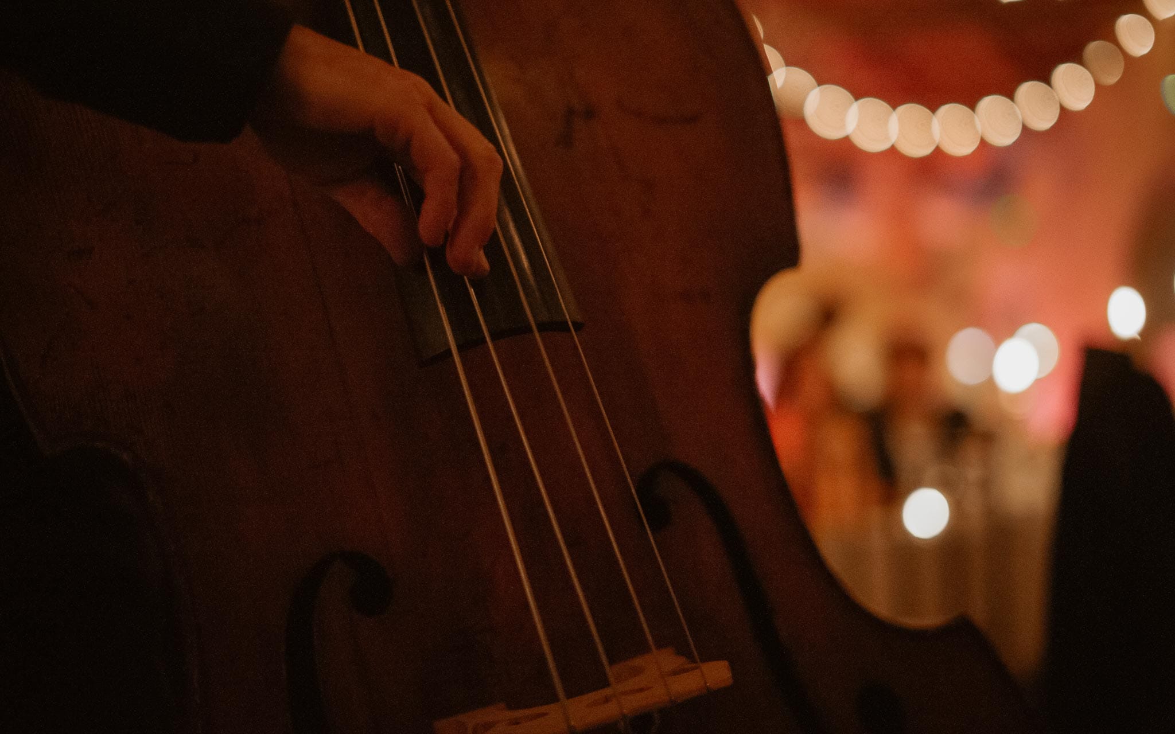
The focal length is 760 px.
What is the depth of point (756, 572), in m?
0.465
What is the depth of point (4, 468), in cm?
45.4
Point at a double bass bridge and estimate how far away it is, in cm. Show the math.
Location: (602, 705)
Edges: (435, 733), (728, 667)
Apparent span = √((728 - 435)² + (733 - 667)²) = 300 px
Real span ≈ 14.5 cm
Distance = focal length × real span / apparent span = 760 × 14.5 / 300 = 36.7 cm
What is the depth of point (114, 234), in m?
0.431
